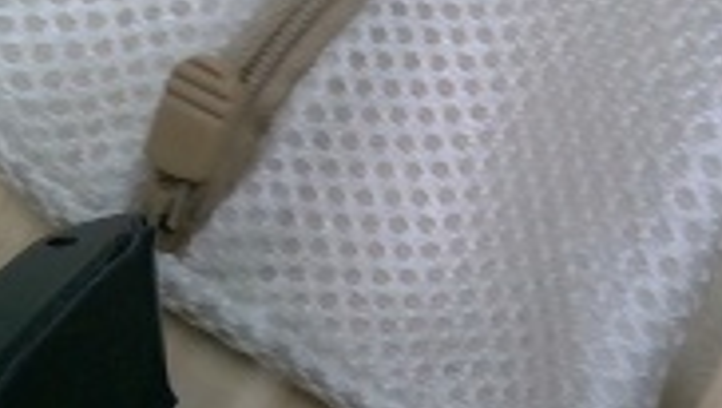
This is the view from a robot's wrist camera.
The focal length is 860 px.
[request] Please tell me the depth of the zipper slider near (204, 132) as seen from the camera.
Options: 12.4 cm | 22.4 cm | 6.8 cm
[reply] 12.4 cm
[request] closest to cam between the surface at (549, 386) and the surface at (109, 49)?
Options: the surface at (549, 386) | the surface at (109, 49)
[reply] the surface at (549, 386)
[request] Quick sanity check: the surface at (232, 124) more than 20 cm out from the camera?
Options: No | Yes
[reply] No
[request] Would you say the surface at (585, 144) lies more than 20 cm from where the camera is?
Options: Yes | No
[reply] No
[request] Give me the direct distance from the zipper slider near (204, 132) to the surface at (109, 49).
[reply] 2.3 cm.
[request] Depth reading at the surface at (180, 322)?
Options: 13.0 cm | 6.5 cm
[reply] 13.0 cm
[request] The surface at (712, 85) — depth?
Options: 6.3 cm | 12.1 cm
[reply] 12.1 cm
